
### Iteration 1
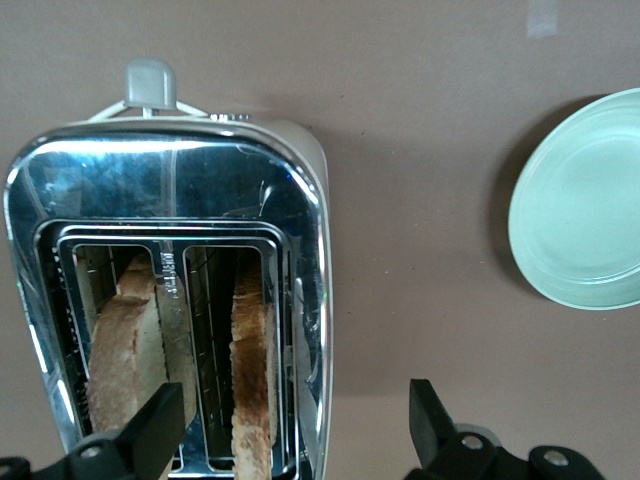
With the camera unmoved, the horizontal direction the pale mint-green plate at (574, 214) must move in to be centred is left.

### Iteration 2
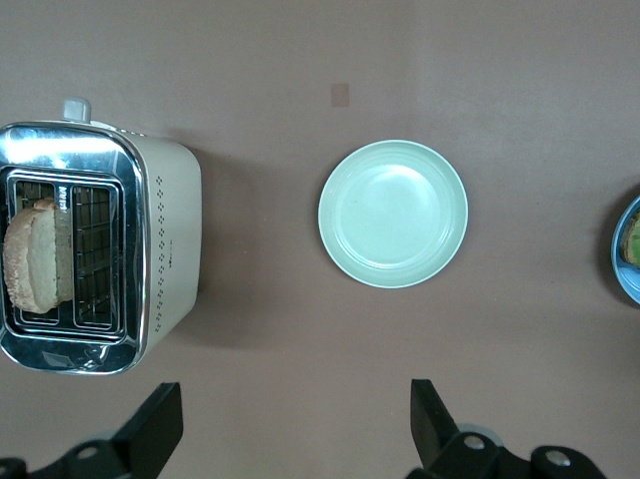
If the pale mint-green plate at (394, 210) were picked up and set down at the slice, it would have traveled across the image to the left.
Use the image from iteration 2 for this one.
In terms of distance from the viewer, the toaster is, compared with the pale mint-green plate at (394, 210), closer.

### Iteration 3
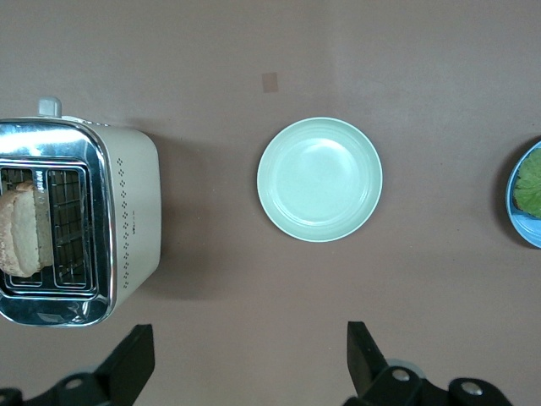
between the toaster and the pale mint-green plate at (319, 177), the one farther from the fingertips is the pale mint-green plate.
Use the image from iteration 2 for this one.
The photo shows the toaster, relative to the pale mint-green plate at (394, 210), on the left.
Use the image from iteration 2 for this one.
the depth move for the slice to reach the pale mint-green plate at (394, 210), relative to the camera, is farther
